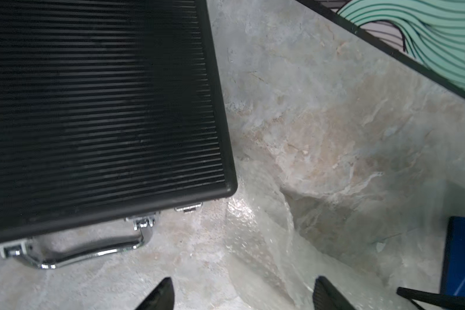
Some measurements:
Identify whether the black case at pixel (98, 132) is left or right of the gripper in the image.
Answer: Left.
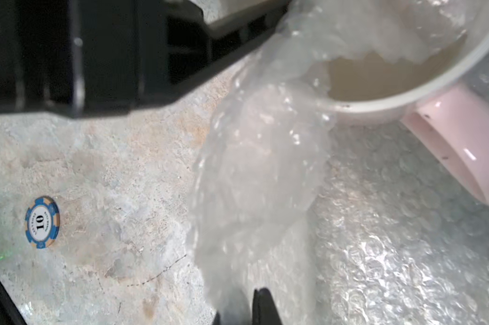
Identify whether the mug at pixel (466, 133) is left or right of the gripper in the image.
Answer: Right.
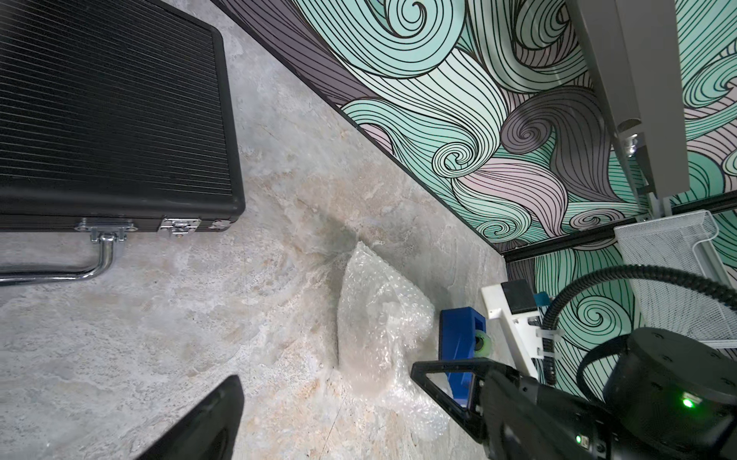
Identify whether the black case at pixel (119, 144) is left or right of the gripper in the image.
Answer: Left.
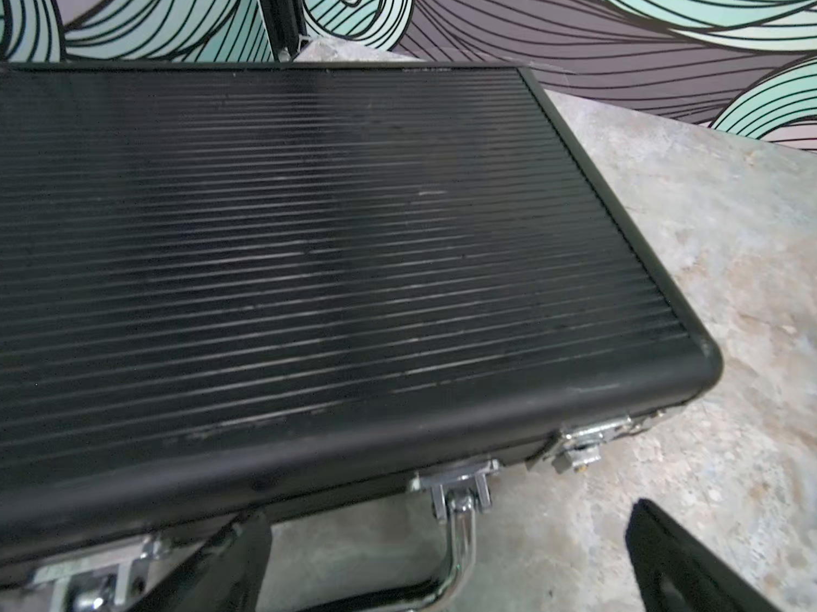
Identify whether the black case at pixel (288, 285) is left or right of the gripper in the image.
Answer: Left.
